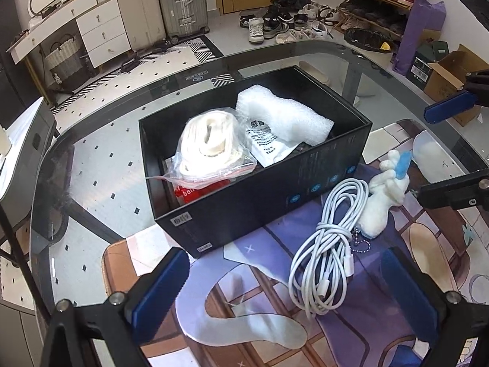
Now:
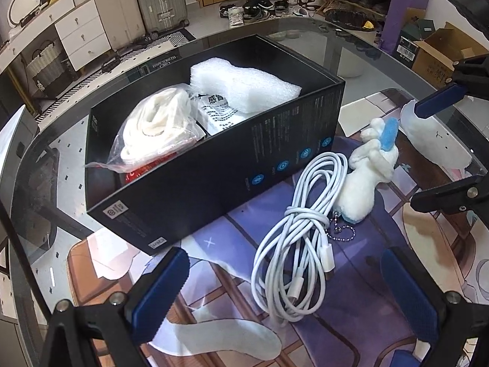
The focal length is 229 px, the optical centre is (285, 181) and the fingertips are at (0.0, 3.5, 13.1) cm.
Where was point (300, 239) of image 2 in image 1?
[328, 249]
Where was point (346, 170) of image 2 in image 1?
[367, 195]
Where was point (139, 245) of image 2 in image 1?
[189, 249]
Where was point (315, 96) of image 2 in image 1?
[349, 135]
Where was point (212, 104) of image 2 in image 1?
[254, 128]
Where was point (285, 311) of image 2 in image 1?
[316, 307]
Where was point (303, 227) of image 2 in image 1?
[332, 240]
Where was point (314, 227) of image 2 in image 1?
[340, 240]
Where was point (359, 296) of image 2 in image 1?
[371, 297]
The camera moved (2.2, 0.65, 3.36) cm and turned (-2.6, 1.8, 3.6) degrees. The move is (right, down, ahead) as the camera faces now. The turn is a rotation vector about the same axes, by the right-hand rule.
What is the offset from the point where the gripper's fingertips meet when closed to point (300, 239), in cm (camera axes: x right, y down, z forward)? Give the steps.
In image 1: (328, 249)
Lens distortion: too large to triangulate
Depth by eye ≈ 14.0 cm
Right of the camera = (x - centre x) · depth / focal length = (300 - 285) · 14.0 / 229 = 0.9 cm
Down from the camera = (y - centre y) · depth / focal length = (239 - 181) · 14.0 / 229 = 3.5 cm
From the fingertips = (right, down, depth) - fingertips = (0.9, 3.5, 14.0) - (0.0, 3.5, 13.1) = (0.9, 0.0, 0.9) cm
Between the fingers? maybe
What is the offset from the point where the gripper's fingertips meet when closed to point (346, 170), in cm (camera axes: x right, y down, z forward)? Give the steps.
In image 1: (367, 195)
Lens distortion: too large to triangulate
Depth by eye ≈ 15.9 cm
Right of the camera = (x - centre x) · depth / focal length = (346 - 285) · 15.9 / 229 = 4.2 cm
Down from the camera = (y - centre y) · depth / focal length = (170 - 181) · 15.9 / 229 = -0.8 cm
From the fingertips = (right, down, depth) - fingertips = (4.2, -0.8, 15.9) - (0.0, 3.5, 13.1) = (4.2, -4.3, 2.8) cm
Between the fingers? no
